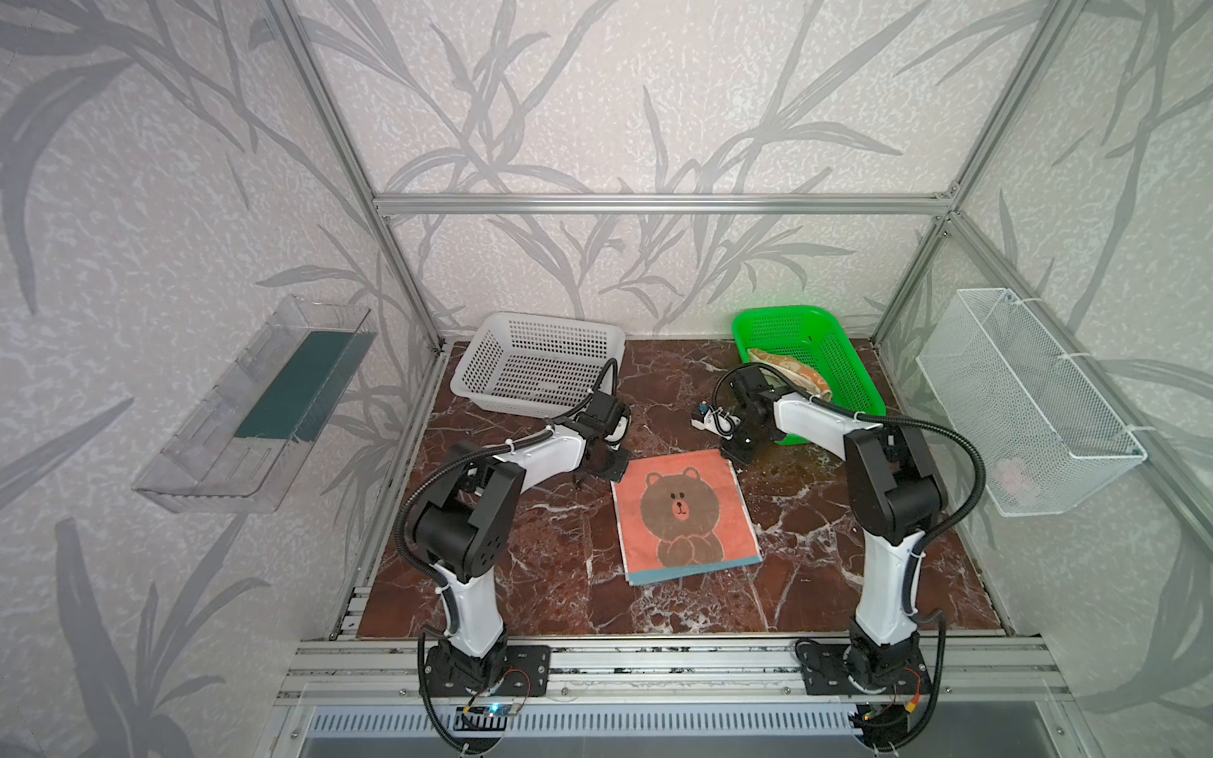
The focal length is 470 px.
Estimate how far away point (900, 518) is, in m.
0.553
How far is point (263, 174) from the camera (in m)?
0.711
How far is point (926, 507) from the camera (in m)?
0.556
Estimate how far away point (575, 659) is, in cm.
77.6
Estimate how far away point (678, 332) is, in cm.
127.1
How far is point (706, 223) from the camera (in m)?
1.034
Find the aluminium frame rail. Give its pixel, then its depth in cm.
(383, 203), 95.9 cm
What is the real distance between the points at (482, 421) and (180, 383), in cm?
54.3
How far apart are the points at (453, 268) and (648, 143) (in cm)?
53.9
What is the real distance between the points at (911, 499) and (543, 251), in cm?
87.7
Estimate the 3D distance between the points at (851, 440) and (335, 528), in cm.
91.0
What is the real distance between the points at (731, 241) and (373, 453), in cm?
92.3
